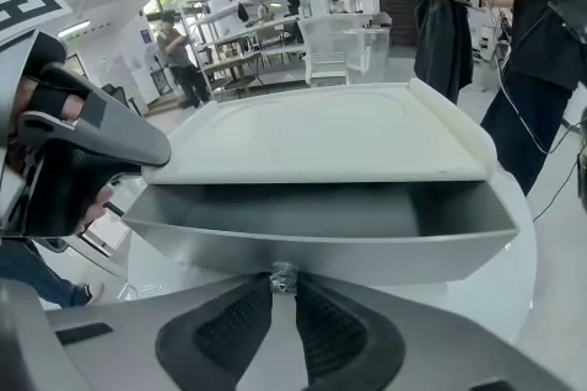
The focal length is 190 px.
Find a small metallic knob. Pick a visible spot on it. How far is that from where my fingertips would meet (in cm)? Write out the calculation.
Where the fingertips would meet: at (272, 271), depth ≈ 10.7 cm
Small metallic knob: at (284, 280), depth ≈ 8.3 cm
Ahead = object depth − fingertip depth = 8.3 − 10.7 = -2.4 cm
Right of the fingertips ≈ 0.7 cm
Down from the fingertips ≈ -0.7 cm
Straight-line distance = √(ahead² + right² + down²) = √((-2.4)² + 0.7² + (-0.7)²) = 2.6 cm
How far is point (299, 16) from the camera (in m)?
1.99
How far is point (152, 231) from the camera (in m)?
0.10
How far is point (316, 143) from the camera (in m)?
0.12
